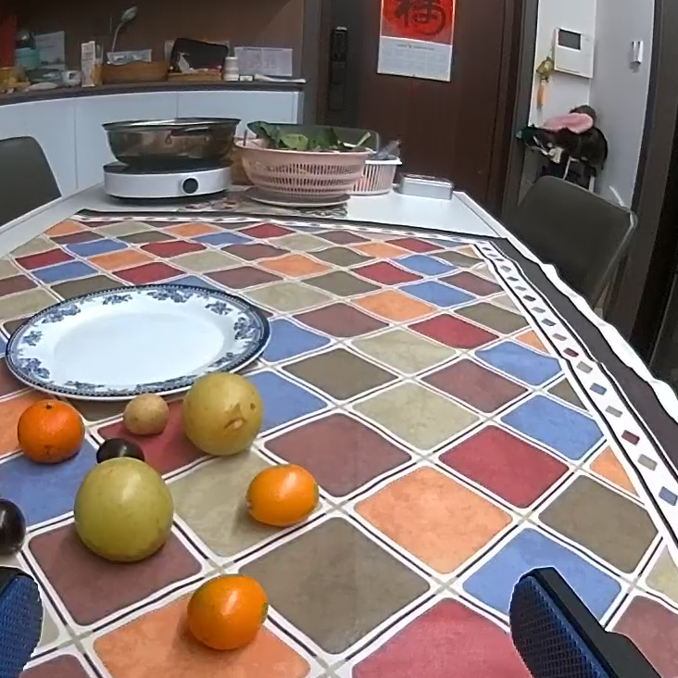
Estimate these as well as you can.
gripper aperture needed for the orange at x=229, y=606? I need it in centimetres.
roughly 3.2 cm
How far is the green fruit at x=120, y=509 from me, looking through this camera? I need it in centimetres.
roughly 24.4 cm
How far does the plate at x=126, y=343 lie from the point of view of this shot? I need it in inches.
roughly 18.2 in
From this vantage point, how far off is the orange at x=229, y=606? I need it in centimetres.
roughly 21.4 cm
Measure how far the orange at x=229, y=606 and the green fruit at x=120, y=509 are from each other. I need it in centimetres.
roughly 6.7 cm
